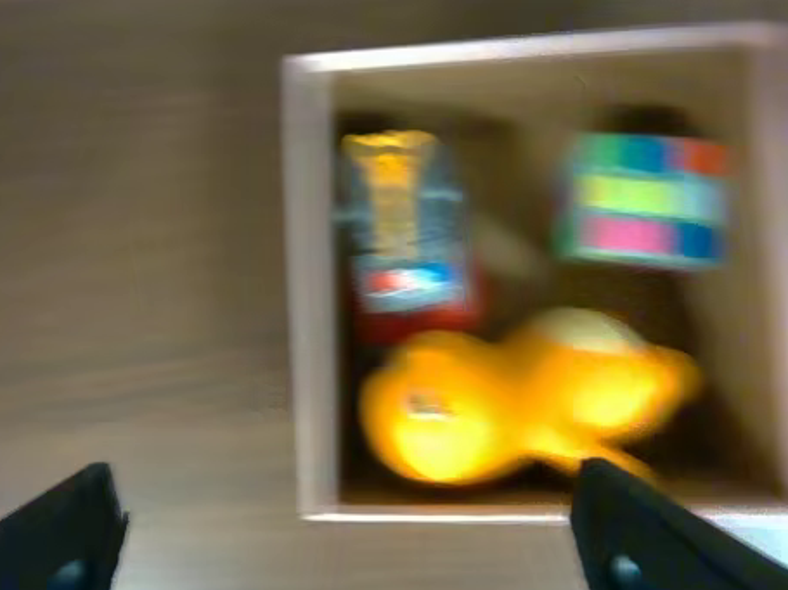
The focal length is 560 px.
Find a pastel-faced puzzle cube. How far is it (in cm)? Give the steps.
Position in the image: (641, 218)
Endpoints: (567, 196), (724, 205)
Size in the image = sqrt((724 - 567)^2 + (205 - 196)^2) = 157 px
Actual size ≈ 6.7 cm
Distance = focal length * actual size / size in the image = 560 * 6.7 / 157 = 23.9 cm
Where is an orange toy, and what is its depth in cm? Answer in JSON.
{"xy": [480, 409], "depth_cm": 21.9}
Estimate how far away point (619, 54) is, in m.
0.226
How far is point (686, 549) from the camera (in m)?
0.065
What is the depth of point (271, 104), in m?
0.336
